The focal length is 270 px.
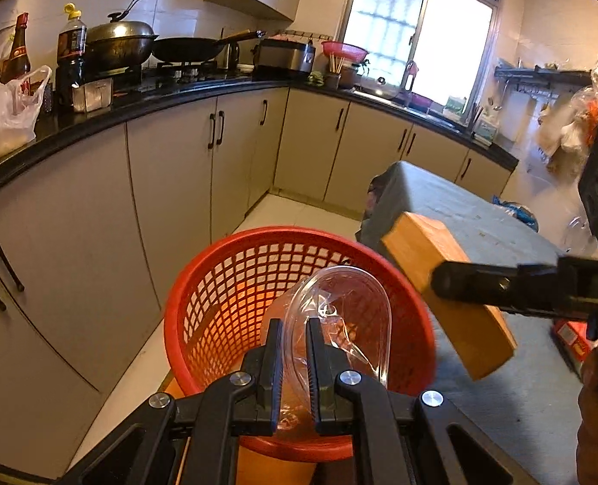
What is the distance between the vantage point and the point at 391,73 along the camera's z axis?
162.7cm

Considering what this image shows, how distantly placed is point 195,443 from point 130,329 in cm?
84.0

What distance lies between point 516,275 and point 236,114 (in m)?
1.038

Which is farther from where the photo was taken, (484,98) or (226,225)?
(484,98)

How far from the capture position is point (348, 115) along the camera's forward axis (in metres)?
1.352

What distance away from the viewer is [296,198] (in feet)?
5.775

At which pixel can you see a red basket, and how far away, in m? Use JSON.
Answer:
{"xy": [220, 281], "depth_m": 0.236}

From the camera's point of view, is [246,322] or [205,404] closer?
[205,404]

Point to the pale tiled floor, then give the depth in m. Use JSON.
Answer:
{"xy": [280, 215], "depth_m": 1.602}

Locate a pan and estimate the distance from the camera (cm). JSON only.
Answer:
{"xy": [190, 50], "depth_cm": 73.6}

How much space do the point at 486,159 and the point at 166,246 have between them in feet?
5.489

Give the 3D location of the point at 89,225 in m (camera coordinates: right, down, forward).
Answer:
(-0.450, -0.044, 0.438)

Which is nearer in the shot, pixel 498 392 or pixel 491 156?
pixel 498 392

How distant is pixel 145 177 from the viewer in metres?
0.580

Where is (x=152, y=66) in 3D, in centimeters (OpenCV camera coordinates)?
(-65.2, -81.3, 86.3)

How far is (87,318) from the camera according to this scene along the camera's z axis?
0.474 meters

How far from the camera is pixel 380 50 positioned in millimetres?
1569

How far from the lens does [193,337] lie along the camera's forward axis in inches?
7.27

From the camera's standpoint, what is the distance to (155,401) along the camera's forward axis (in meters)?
0.060

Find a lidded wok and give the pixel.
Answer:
(121, 43)

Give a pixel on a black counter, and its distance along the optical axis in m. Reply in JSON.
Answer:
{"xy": [95, 118], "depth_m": 0.351}

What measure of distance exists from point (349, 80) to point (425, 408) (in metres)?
1.877

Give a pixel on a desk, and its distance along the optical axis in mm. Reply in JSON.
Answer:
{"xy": [461, 213], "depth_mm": 432}
